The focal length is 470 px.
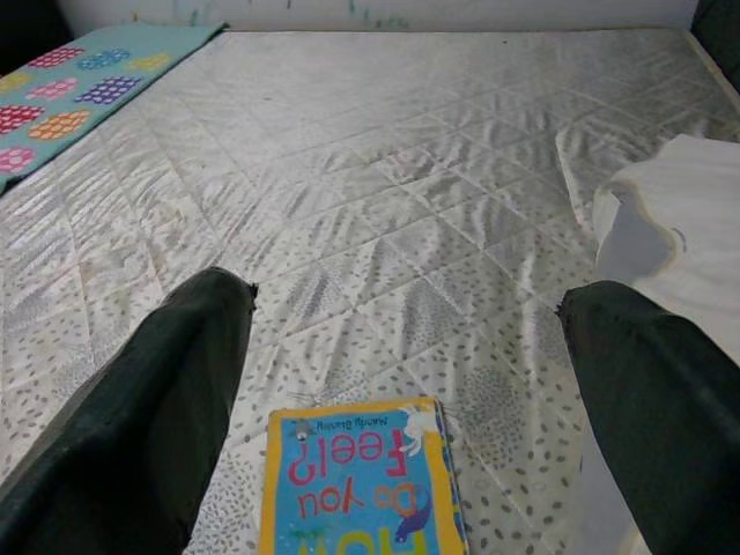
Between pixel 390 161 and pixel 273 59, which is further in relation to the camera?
pixel 273 59

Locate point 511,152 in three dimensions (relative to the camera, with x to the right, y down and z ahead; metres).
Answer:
(0.239, -0.207, 0.807)

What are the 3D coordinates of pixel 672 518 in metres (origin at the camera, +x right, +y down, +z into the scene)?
(0.044, 0.036, 0.069)

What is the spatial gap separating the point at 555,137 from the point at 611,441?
33.25 inches

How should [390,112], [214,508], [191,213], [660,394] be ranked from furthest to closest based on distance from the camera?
1. [390,112]
2. [191,213]
3. [214,508]
4. [660,394]

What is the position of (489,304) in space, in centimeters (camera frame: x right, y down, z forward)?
(14.2, 3.9, 56.9)

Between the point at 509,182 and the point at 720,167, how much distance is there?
301 millimetres

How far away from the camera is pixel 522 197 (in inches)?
28.19

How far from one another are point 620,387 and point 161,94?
48.89 inches

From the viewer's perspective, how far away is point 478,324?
1.805 feet

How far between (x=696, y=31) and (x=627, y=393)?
1.319m

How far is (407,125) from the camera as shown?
2.950ft

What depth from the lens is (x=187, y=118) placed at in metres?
1.002

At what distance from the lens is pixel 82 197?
2.673ft

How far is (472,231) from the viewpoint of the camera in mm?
666

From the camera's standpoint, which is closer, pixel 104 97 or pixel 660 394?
pixel 660 394

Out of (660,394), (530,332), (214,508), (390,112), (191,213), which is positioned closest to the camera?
(660,394)

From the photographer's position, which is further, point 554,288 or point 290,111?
point 290,111

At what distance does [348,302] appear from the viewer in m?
0.585

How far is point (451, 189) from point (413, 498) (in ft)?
1.562

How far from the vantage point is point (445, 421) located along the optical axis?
1.528 feet

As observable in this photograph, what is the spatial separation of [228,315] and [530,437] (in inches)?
17.09

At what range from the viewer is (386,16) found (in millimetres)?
1287
